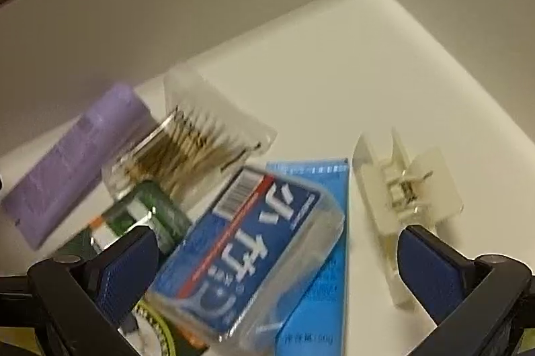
If a gripper meant to grasp the rightmost of the blue-label pack or the purple tube in the image slipped onto the other one, which did it end up grasping?

the purple tube

Is pulling the purple tube to the right in the photo a way to move it away from the blue-label pack?

no

